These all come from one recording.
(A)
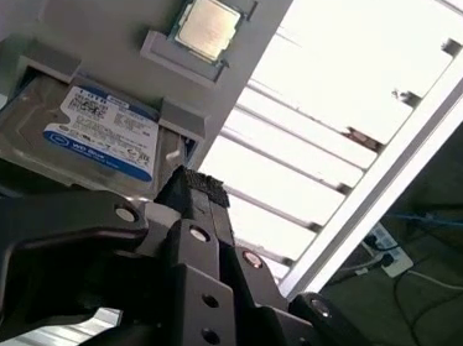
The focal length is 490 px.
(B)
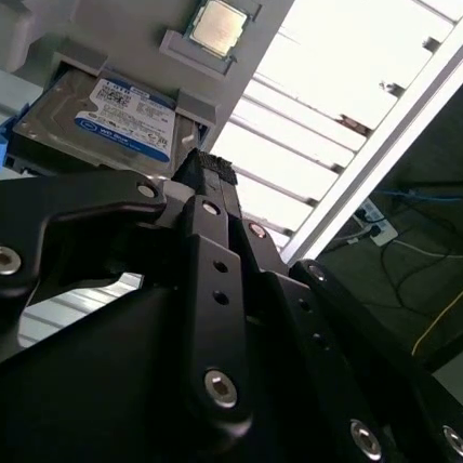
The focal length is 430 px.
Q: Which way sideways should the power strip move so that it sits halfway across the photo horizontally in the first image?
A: Left
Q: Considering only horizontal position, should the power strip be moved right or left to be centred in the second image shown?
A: Left
